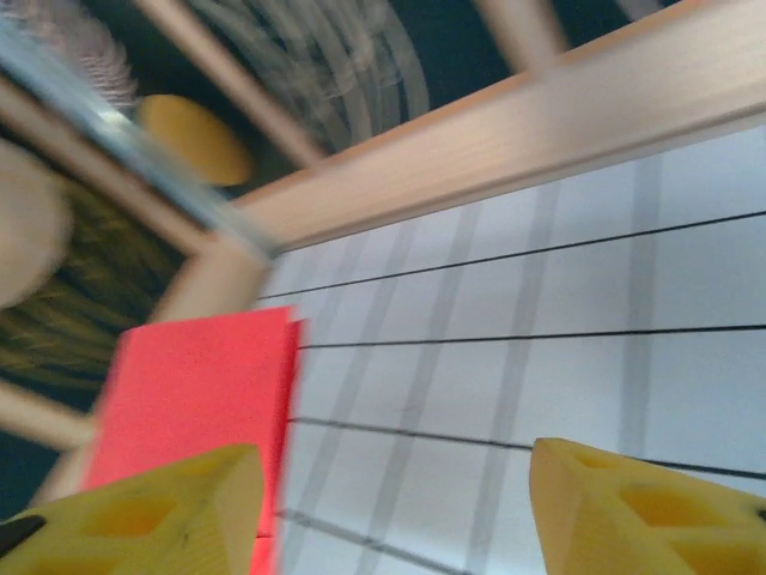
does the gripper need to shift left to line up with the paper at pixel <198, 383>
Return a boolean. True
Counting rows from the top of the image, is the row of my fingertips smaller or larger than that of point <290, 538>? Smaller
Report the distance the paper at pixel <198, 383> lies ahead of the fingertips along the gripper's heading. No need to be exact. 4 inches
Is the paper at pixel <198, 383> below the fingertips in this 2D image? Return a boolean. False
